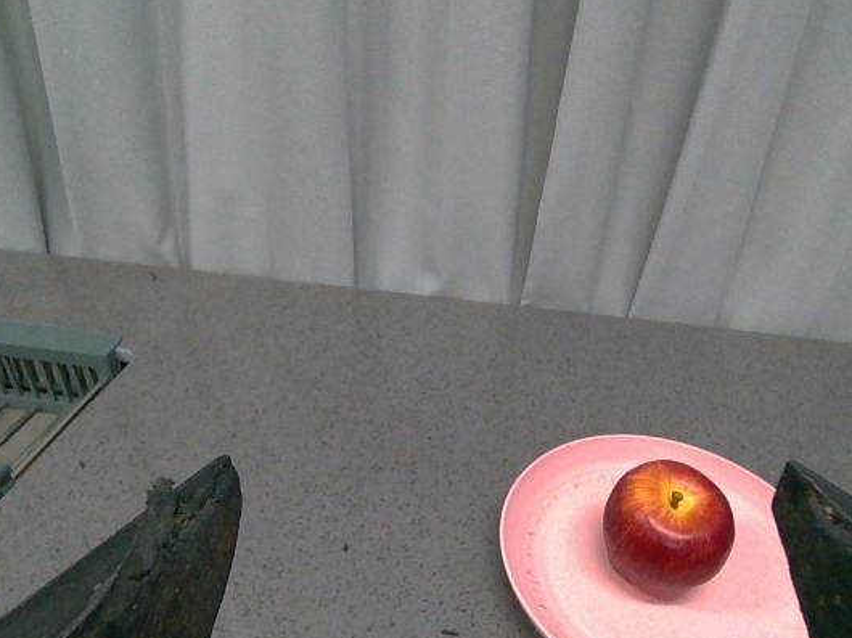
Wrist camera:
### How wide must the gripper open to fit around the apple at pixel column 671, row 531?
78 mm

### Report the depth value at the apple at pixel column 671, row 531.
384 mm

